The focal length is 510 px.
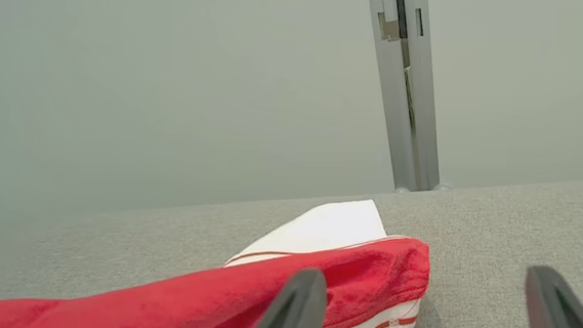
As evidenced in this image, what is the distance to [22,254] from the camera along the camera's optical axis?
0.527 meters

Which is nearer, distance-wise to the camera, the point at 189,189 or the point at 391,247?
the point at 391,247

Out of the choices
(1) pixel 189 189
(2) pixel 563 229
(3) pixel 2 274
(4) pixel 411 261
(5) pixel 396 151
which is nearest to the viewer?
(4) pixel 411 261

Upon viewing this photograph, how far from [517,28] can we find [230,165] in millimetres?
489

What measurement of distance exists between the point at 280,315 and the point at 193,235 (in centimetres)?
40.4

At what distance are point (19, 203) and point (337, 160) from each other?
0.583 meters

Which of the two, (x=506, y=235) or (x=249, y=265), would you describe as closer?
(x=249, y=265)

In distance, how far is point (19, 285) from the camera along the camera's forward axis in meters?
0.460

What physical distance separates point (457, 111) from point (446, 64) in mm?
71

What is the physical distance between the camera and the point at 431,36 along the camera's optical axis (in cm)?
71.8

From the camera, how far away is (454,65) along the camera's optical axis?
721 mm

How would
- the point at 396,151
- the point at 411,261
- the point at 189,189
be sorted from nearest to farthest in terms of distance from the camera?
the point at 411,261 < the point at 396,151 < the point at 189,189

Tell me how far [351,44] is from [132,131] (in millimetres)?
384

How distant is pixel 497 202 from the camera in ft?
1.433

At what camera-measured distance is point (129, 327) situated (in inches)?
10.70

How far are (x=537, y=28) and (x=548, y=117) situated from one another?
128 millimetres

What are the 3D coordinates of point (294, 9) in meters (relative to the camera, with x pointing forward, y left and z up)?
(0.755, -0.010, 0.211)

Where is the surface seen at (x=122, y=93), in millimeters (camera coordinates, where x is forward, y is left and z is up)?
(875, 251, 103)

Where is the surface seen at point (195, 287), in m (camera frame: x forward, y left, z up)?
(0.272, 0.049, -0.064)

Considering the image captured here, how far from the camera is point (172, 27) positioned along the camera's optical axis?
0.812 metres

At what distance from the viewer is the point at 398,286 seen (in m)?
0.252

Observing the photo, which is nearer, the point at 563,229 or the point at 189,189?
the point at 563,229

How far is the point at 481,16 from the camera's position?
27.11 inches
